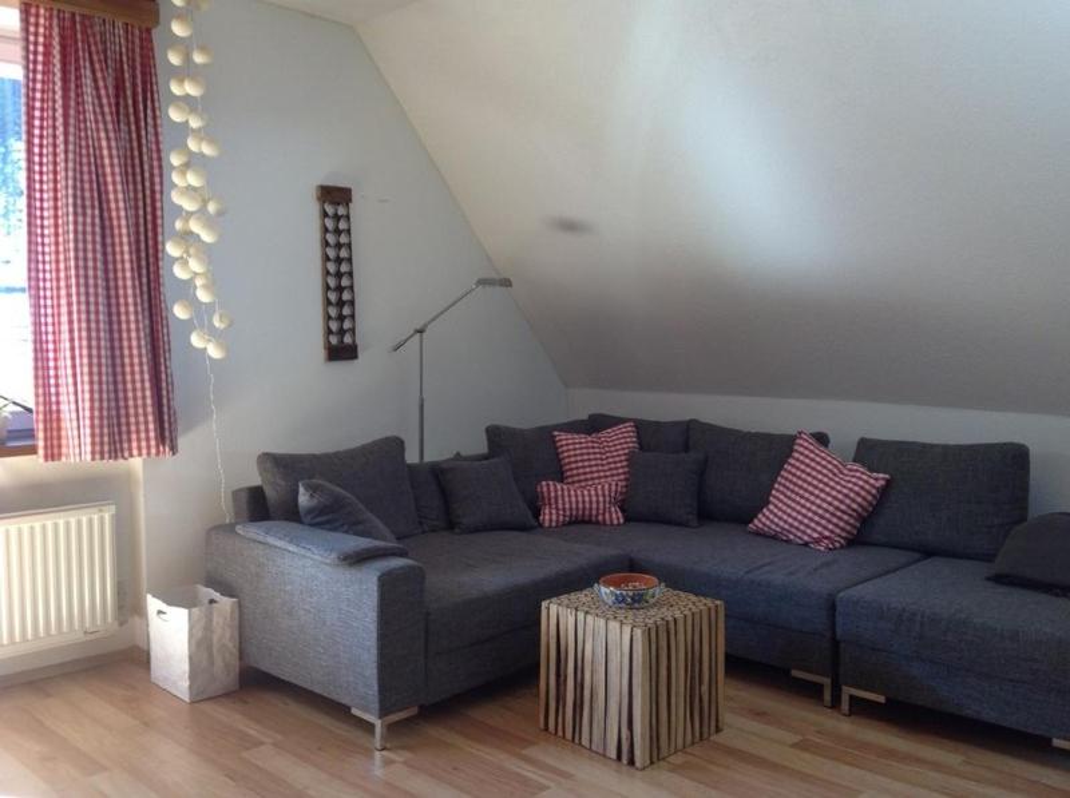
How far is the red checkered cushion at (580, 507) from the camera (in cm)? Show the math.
Endpoints: (538, 504), (620, 501)
True size: about 36.9 cm
Size in the image = sqrt((620 - 538)^2 + (504 - 501)^2) = 82 px
Focal length: about 1000 px
Distance from the camera = focal length * true size / size in the image = 1000 * 36.9 / 82 = 450.0 cm
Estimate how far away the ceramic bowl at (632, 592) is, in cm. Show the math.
Endpoints: (594, 588), (662, 588)
True size: about 21.4 cm
Size in the image = 662 - 594 = 68 px
Distance from the camera = focal length * true size / size in the image = 1000 * 21.4 / 68 = 314.7 cm
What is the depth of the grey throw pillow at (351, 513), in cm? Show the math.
Endpoints: (298, 513), (395, 537)
True size: about 35.0 cm
Size in the image = sqrt((395 - 298)^2 + (537 - 513)^2) = 100 px
Distance from the camera = focal length * true size / size in the image = 1000 * 35.0 / 100 = 350.0 cm
